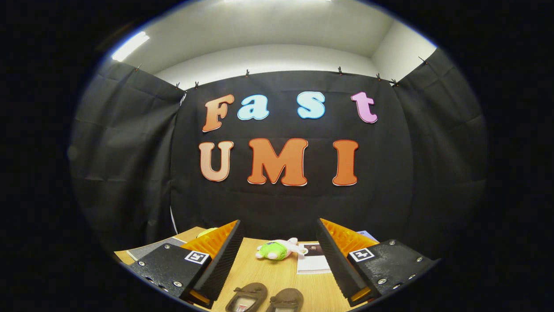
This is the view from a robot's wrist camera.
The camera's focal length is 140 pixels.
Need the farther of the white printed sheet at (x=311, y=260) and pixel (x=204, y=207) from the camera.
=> pixel (x=204, y=207)
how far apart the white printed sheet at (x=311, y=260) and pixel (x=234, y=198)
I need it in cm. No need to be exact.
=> 64
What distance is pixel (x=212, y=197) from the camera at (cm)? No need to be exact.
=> 92
